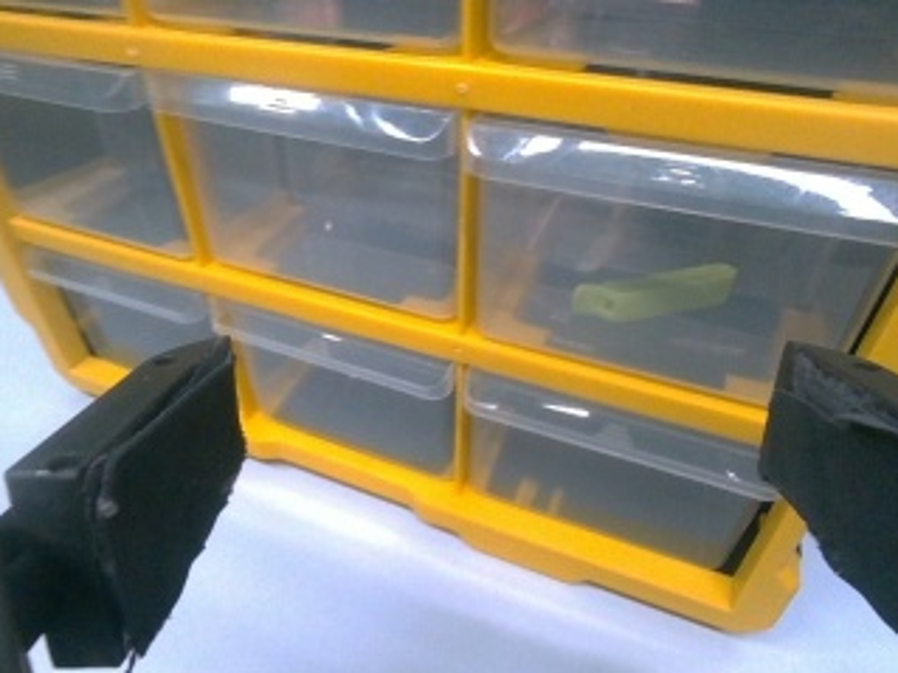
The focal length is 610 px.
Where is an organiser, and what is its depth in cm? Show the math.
Location: (677, 257)
Endpoints: (483, 240), (879, 293)
Size in the image = sqrt((879 - 483)^2 + (293 - 240)^2) = 400 px
True size: about 11.0 cm
Depth = focal length * true size / size in the image = 610 * 11.0 / 400 = 16.8 cm
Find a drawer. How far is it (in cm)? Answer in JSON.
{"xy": [97, 122], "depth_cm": 24.1}
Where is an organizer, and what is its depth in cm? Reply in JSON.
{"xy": [510, 229], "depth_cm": 19.3}
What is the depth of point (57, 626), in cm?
6.4
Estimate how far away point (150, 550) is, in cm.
6.9
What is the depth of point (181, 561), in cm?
7.5
